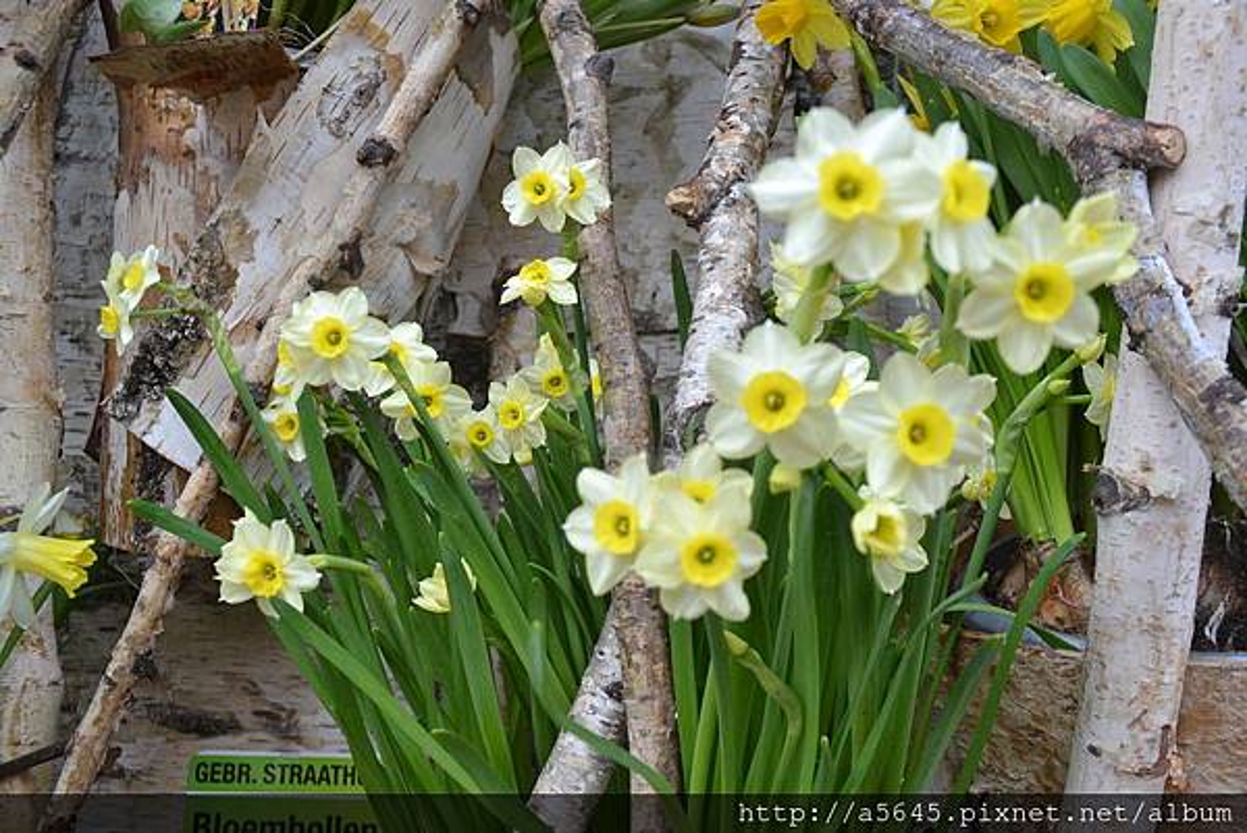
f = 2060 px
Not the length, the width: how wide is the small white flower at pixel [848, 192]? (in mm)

About 46 millimeters across.

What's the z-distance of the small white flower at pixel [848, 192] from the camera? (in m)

0.561 meters, roughly.

